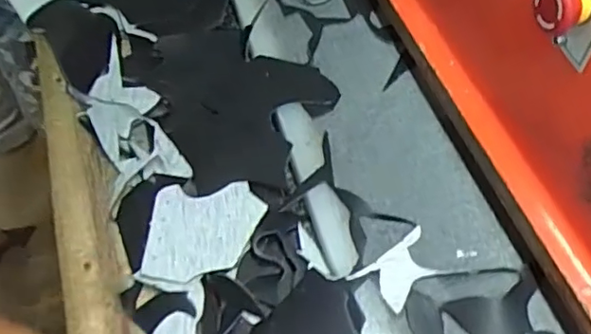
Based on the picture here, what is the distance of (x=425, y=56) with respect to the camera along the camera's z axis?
61.0cm

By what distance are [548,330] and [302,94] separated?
32.1 centimetres

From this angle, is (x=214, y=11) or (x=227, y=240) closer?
(x=227, y=240)

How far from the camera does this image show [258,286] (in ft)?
1.802

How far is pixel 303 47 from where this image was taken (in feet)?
2.163

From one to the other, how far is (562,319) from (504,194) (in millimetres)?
111

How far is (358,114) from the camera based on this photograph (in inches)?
24.53

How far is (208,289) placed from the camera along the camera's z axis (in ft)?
1.758

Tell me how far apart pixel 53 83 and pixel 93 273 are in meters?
0.218

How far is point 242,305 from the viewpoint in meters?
0.534

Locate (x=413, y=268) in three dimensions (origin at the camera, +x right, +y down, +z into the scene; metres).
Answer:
(0.104, 0.089, 0.529)

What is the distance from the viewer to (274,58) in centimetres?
66.2

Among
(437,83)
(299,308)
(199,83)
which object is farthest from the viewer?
(199,83)

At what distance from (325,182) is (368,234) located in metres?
0.065

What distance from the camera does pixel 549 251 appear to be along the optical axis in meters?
0.482

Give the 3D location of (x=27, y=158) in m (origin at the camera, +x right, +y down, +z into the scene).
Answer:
(-0.676, -0.020, 1.518)

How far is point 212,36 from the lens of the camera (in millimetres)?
710

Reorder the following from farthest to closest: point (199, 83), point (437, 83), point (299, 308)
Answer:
point (199, 83) → point (437, 83) → point (299, 308)

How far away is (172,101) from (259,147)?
0.109m

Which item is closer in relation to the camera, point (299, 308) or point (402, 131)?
point (299, 308)

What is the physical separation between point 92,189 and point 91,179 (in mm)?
13

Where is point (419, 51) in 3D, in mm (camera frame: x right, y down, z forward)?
(128, -119, 621)

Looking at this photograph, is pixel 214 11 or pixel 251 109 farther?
pixel 214 11
